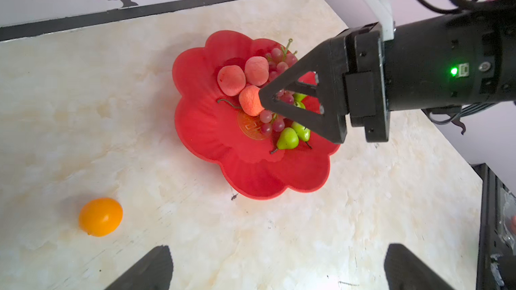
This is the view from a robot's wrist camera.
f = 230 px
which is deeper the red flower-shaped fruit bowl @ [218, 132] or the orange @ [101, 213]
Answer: The red flower-shaped fruit bowl is further away.
